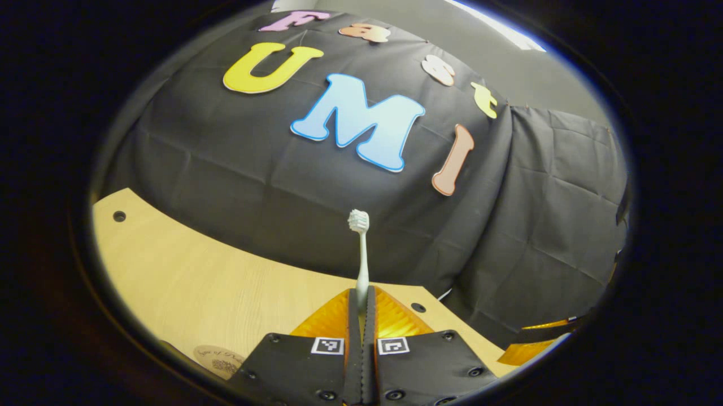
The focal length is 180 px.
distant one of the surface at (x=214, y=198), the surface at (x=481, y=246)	The surface at (x=481, y=246).
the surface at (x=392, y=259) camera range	703 millimetres.
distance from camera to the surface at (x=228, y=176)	452 millimetres.
